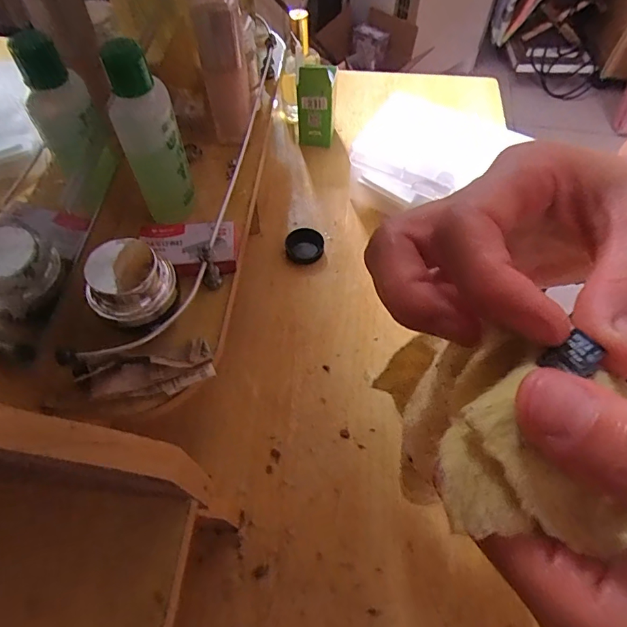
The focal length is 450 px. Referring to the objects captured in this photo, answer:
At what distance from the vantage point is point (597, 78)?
5.279ft

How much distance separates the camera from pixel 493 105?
1.909 ft

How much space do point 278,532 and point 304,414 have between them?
9.1cm

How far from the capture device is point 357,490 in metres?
0.344

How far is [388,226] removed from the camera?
14.9cm

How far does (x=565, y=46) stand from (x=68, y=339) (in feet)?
6.421

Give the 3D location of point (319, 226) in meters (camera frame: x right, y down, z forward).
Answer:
(0.006, -0.094, 0.479)

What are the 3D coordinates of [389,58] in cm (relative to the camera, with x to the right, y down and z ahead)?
(23.5, -78.8, 137.7)

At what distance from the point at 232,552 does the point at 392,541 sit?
117 mm

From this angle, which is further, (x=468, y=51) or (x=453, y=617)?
(x=468, y=51)

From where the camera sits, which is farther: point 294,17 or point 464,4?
point 464,4

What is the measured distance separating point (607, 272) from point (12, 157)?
0.568m

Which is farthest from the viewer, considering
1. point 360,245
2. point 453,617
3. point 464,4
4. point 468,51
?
point 468,51

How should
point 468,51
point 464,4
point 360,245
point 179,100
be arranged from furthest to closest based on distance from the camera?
point 468,51
point 464,4
point 360,245
point 179,100

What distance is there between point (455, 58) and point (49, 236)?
1.667m

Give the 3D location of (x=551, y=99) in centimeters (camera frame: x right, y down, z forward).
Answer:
(89.7, -80.6, 168.1)

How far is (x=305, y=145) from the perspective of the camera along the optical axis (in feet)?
1.803

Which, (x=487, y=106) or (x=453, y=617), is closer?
(x=453, y=617)

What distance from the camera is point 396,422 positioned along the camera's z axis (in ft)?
1.219

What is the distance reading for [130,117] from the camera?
27.1 centimetres

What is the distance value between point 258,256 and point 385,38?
123.9 cm

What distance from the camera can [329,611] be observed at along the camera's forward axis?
306 mm

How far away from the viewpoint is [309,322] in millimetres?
422
